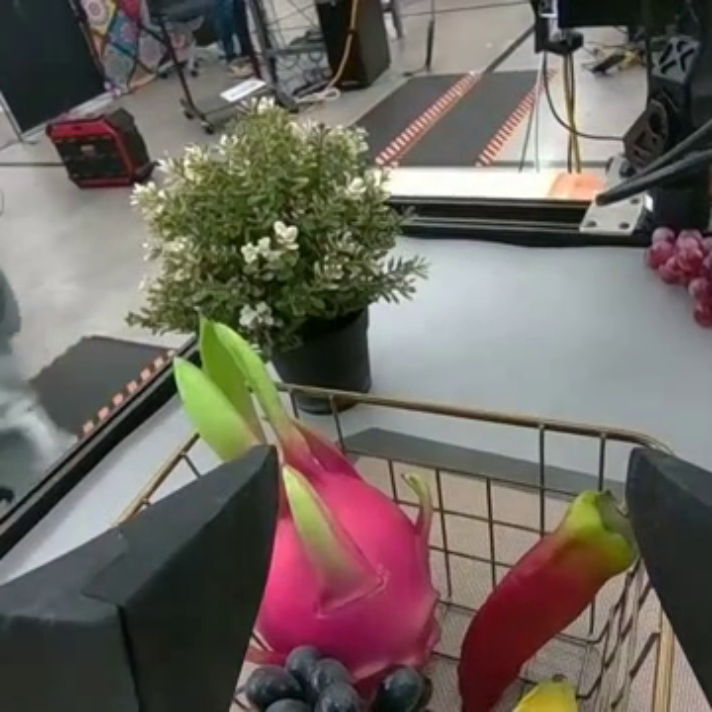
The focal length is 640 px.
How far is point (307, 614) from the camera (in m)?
0.266
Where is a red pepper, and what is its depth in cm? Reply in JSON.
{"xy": [540, 596], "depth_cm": 26.4}
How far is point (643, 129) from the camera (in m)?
0.536
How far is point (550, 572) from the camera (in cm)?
25.9
